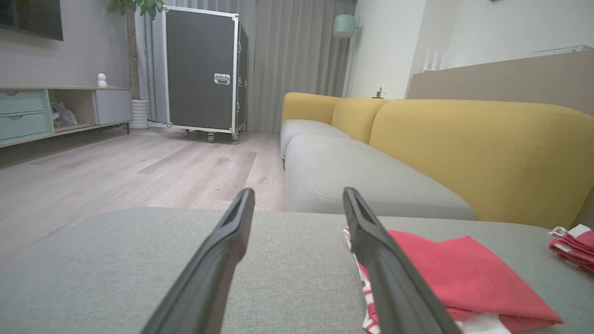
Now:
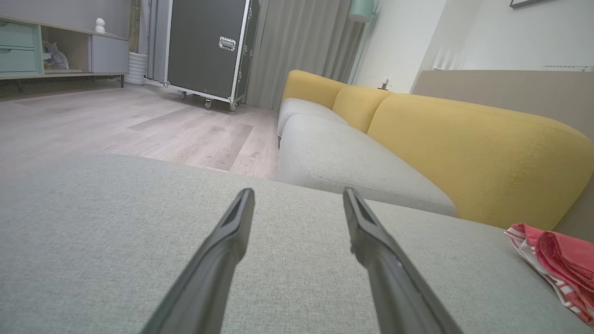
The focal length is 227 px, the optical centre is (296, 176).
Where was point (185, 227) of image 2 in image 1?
hidden
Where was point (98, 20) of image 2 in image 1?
[100, 75]
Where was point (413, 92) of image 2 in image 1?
[408, 96]
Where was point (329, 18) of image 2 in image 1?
[314, 39]
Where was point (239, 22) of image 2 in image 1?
[230, 57]
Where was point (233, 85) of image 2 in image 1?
[232, 116]
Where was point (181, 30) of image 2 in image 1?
[177, 73]
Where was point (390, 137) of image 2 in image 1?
[393, 144]
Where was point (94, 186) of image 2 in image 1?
[110, 247]
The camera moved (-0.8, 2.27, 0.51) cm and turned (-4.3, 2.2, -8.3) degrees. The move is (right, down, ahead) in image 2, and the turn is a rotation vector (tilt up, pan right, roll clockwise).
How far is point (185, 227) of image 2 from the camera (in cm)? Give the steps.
Match in image 1: hidden, so can't triangulate
Depth ≈ 25.3 cm
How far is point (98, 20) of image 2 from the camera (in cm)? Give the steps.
Match in image 1: (100, 75)
Lens distortion: too large to triangulate
Depth ≈ 205.0 cm
